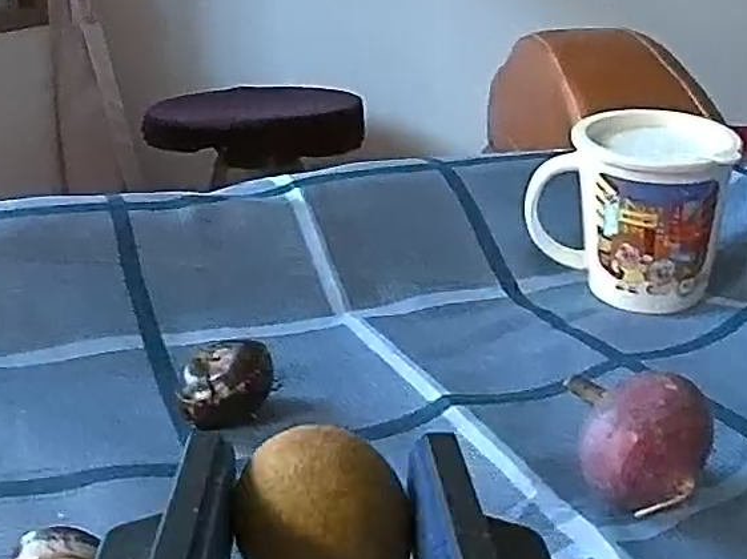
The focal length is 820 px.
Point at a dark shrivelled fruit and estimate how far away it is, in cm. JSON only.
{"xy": [225, 382], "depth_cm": 33.6}
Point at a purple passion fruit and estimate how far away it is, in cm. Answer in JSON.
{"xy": [643, 461], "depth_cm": 25.2}
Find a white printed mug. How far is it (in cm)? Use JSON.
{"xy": [650, 212], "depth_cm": 40.9}
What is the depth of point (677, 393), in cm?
26.0
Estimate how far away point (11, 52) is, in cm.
218.4
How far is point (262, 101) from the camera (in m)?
2.293
